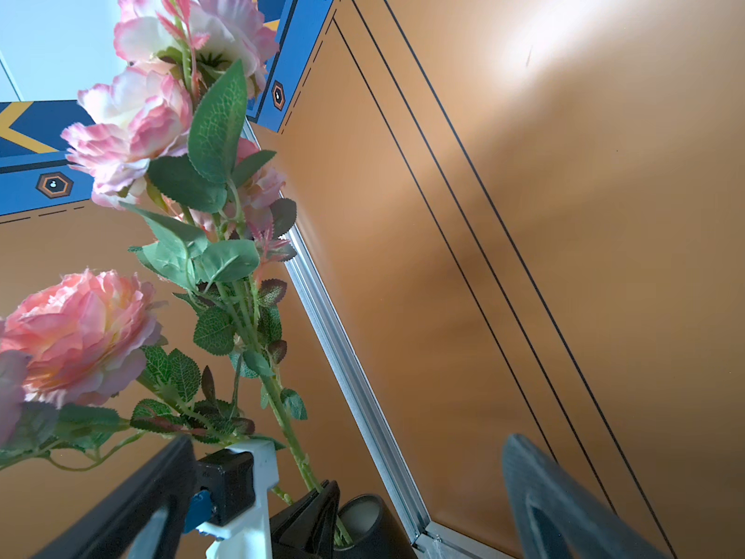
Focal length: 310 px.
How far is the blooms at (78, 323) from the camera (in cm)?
15.5
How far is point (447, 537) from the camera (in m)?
0.549
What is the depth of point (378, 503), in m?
0.332
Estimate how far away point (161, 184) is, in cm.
15.8
